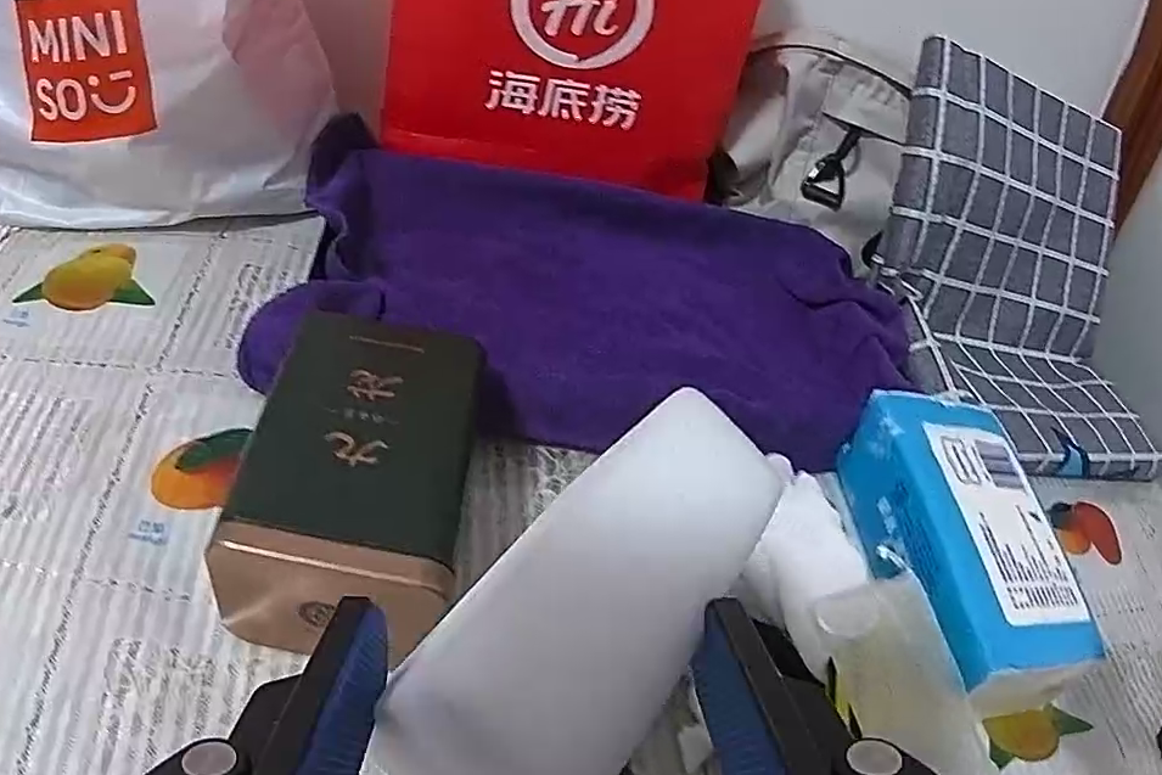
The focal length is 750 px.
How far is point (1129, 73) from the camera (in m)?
0.533
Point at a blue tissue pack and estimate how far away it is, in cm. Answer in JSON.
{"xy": [966, 543], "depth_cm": 28.2}
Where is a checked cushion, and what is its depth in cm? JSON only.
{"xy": [1015, 190], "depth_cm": 45.0}
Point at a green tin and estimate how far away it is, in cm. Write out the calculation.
Position in the image: (358, 470)
Edge pixels: (239, 471), (462, 507)
Span in the image = sqrt((462 - 239)^2 + (507 - 471)^2) = 226 px
True span ≈ 7.5 cm
Distance from the camera = focal length * true span / span in the image = 750 * 7.5 / 226 = 24.9 cm
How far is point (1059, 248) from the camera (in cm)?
49.0
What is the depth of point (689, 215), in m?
0.495
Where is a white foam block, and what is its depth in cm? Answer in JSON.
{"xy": [577, 616], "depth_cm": 11.0}
